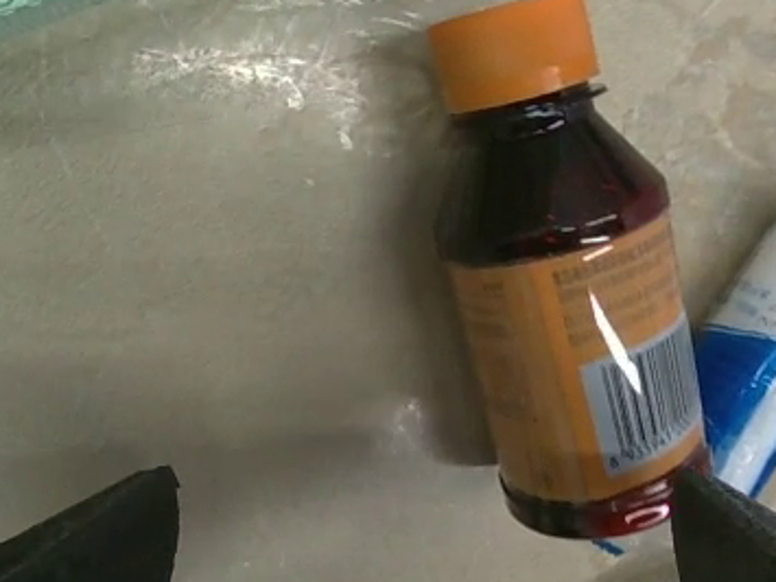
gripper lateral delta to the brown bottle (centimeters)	right by 2.3
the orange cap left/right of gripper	right
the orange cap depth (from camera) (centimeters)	14.2
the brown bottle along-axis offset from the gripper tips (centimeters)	3.0
